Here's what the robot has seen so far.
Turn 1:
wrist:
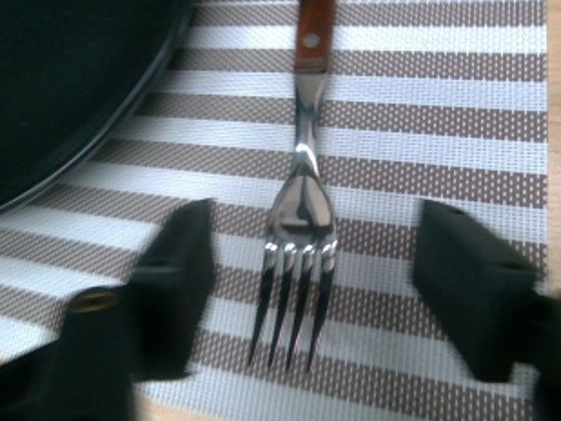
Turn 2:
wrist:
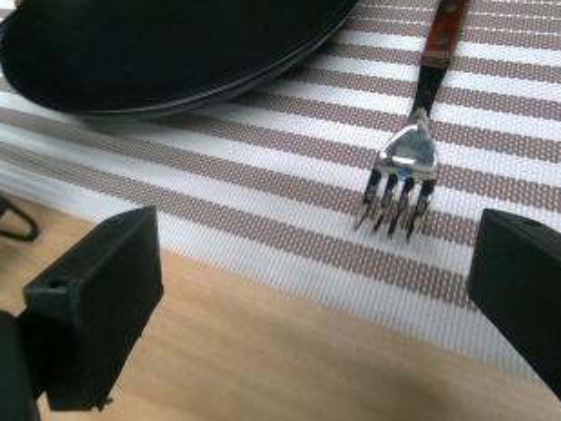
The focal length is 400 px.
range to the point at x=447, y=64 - 18.5 centimeters.
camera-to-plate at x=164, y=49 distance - 22.2 centimeters.
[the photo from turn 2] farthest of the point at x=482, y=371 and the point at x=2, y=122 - The point at x=2, y=122.
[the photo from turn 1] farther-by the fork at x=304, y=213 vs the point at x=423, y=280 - 3.3 centimeters.
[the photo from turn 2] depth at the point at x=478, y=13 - 20.6 centimeters.
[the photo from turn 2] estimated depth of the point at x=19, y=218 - 18.1 centimeters.
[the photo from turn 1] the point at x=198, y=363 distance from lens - 13.3 centimeters.
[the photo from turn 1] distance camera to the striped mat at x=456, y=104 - 14.0 centimeters.
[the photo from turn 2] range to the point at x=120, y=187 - 18.2 centimeters.
